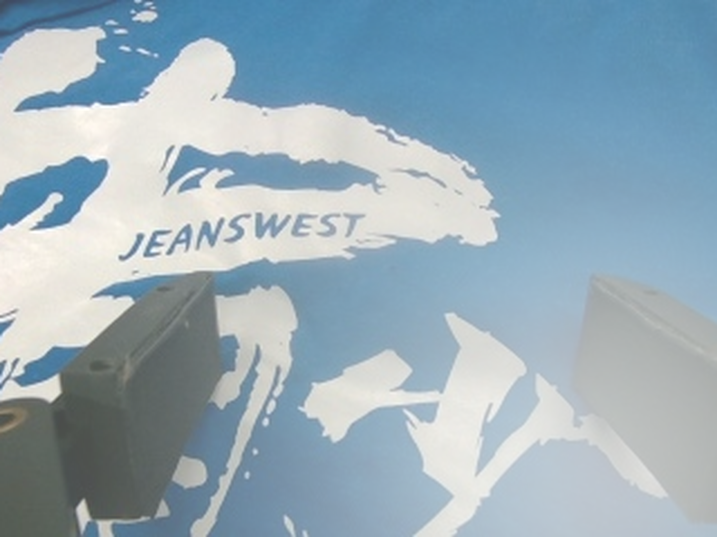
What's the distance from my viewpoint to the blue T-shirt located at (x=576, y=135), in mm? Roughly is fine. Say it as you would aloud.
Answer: one hundred eighteen millimetres
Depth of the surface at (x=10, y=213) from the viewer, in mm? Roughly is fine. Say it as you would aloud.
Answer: one hundred twenty-one millimetres
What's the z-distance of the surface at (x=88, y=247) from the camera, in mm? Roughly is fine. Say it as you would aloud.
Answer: ninety-eight millimetres
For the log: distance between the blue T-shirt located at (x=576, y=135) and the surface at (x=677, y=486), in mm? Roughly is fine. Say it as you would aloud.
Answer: eighty millimetres
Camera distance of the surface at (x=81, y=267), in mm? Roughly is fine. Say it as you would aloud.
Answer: ninety-six millimetres
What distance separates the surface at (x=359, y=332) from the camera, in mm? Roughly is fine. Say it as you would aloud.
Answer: ninety-two millimetres
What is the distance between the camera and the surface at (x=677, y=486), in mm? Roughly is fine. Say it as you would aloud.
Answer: sixty-nine millimetres
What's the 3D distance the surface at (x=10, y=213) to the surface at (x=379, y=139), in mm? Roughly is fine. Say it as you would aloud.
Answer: ninety-four millimetres
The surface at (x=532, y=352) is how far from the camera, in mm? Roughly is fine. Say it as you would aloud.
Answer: ninety-two millimetres
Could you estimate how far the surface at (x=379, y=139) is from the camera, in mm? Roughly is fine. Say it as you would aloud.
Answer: one hundred sixteen millimetres
